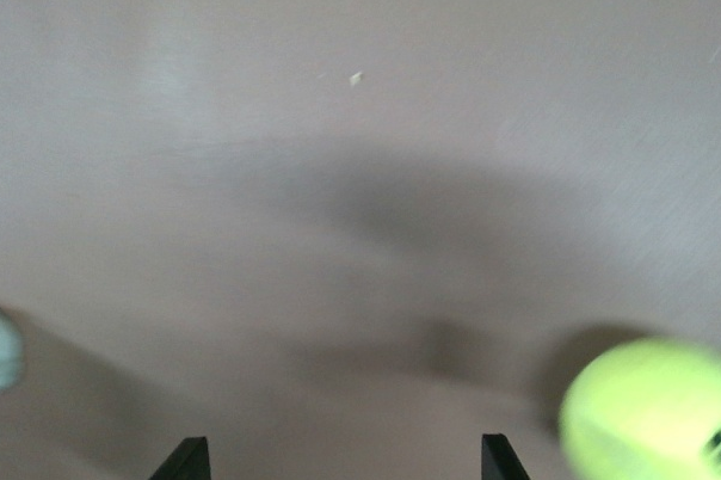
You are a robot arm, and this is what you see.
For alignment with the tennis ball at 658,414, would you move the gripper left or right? right
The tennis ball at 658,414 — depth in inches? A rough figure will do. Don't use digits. six inches
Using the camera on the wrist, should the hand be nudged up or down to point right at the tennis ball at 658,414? up
